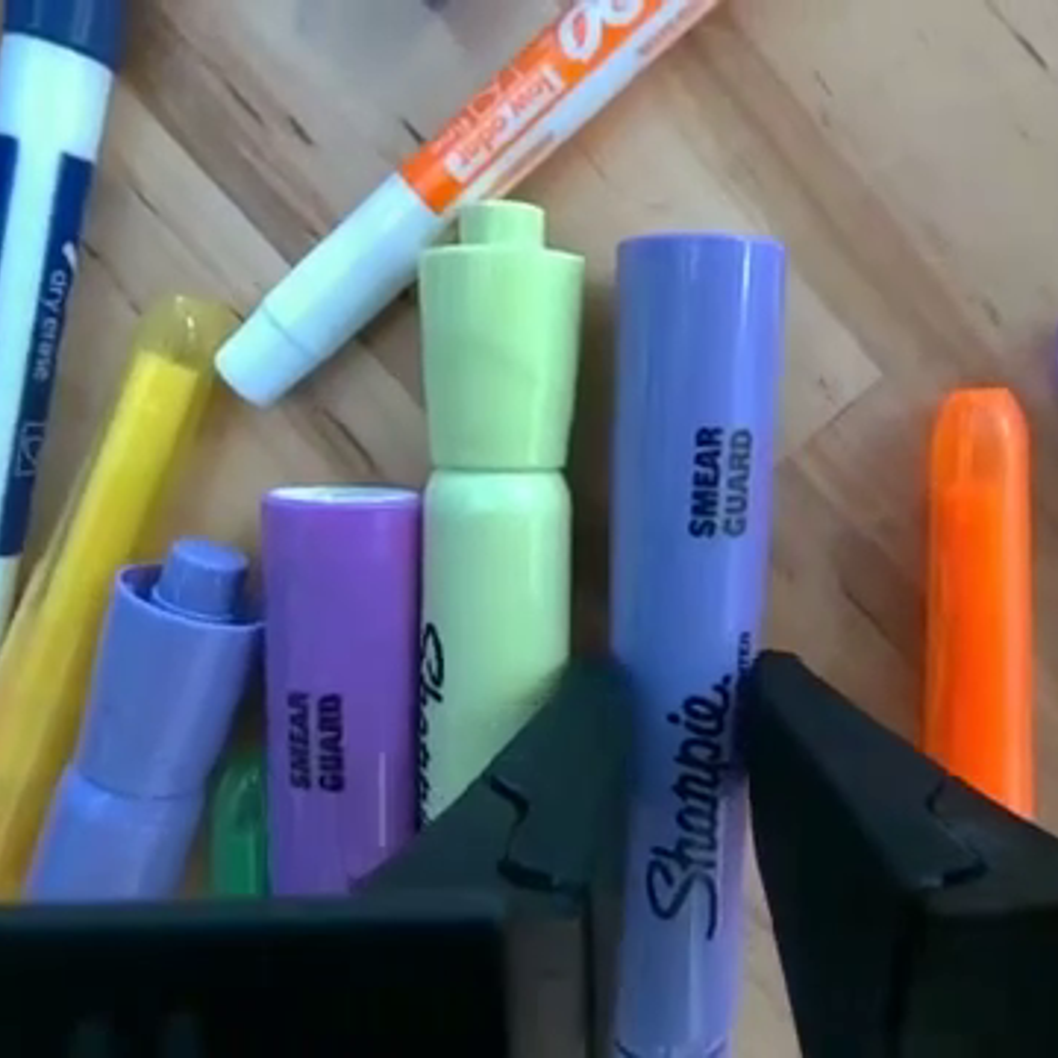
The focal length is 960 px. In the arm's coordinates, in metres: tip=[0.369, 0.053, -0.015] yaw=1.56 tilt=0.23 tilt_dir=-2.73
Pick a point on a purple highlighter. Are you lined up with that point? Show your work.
Purple highlighter: pixel (695, 471)
Spot straight below the gripper: (694, 692)
Gap right in the image ≈ 0.000 m
Gap up in the image ≈ 0.028 m
Image right, in the arm's axes = (cos(yaw), sin(yaw)) = (cos(1.56), sin(1.56)) = (0.011, 1.000)
Image up, in the arm's axes = (-sin(yaw), cos(yaw)) = (-1.000, 0.011)
Move = gap right × image right + gap up × image up = 0.000 × (0.011, 1.000) + 0.028 × (-1.000, 0.011) = (-0.028, 0.000) m
Target = tip + move = (0.369, 0.053) + (-0.028, 0.000) = (0.341, 0.053) m
Length of the move = √((-0.028)² + 0.000²) = 0.028 m
Lined up (within 0.02 m)? 0.028 ≥ 0.02, so no
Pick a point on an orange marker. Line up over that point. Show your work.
Orange marker: pixel (974, 589)
Spot straight below the gripper: (694, 692)
Gap right in the image ≈ 0.026 m
Gap up in the image ≈ 0.016 m
Image right, in the arm's axes = (cos(yaw), sin(yaw)) = (cos(1.56), sin(1.56)) = (0.011, 1.000)
Image up, in the arm's axes = (-sin(yaw), cos(yaw)) = (-1.000, 0.011)
Move = gap right × image right + gap up × image up = 0.026 × (0.011, 1.000) + 0.016 × (-1.000, 0.011) = (-0.016, 0.026) m
Target = tip + move = (0.369, 0.053) + (-0.016, 0.026) = (0.353, 0.079) m
Length of the move = √((-0.016)² + 0.026²) = 0.031 m
Lined up before the move (within 0.02 m)? 0.031 ≥ 0.02, so no
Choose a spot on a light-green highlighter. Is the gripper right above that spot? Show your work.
Light-green highlighter: pixel (498, 501)
Spot straight below the gripper: (694, 692)
Gap right in the image ≈ -0.016 m
Gap up in the image ≈ 0.025 m
Image right, in the arm's axes = (cos(yaw), sin(yaw)) = (cos(1.56), sin(1.56)) = (0.011, 1.000)
Image up, in the arm's axes = (-sin(yaw), cos(yaw)) = (-1.000, 0.011)
Move = gap right × image right + gap up × image up = -0.016 × (0.011, 1.000) + 0.025 × (-1.000, 0.011) = (-0.025, -0.016) m
Target = tip + move = (0.369, 0.053) + (-0.025, -0.016) = (0.344, 0.037) m
Length of the move = √((-0.025)² + (-0.016)²) = 0.030 m
Lined up (within 0.02 m)? 0.030 ≥ 0.02, so no
